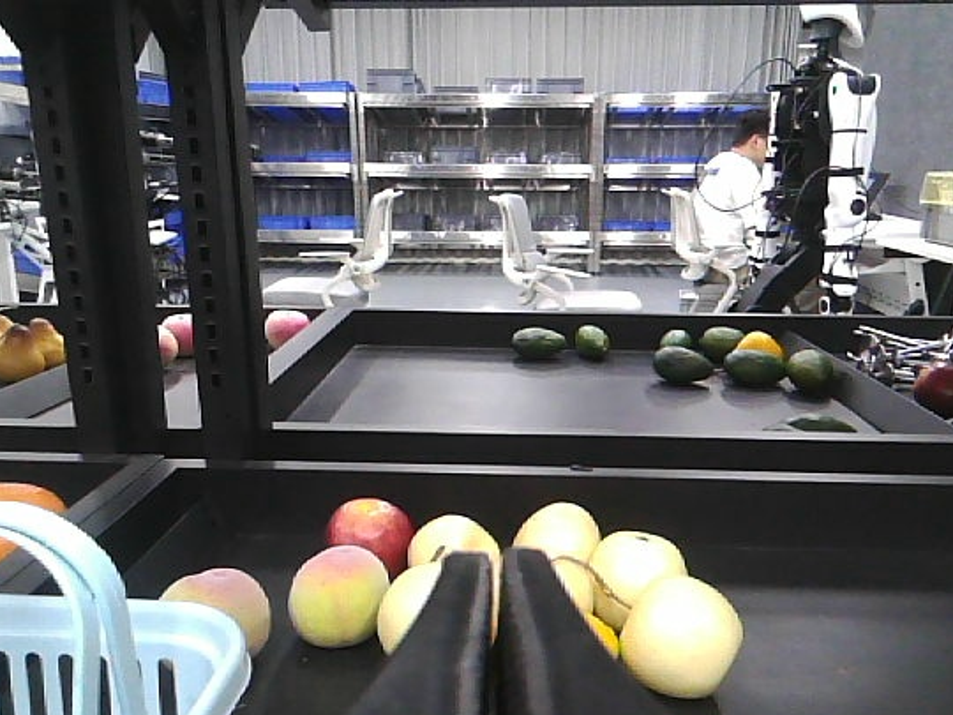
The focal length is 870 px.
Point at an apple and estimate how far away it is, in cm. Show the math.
Pixel: (339, 587)
Edge pixels: (321, 645), (351, 545)
Size in the image = sqrt((351 - 321)^2 + (645 - 545)^2) = 104 px
Physical size: about 7.8 cm
Depth = focal length * physical size / size in the image = 870 * 7.8 / 104 = 65.2 cm
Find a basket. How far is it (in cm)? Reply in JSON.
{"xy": [80, 705], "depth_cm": 31.1}
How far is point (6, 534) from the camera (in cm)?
28.6
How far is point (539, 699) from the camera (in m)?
0.08
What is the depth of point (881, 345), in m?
1.50
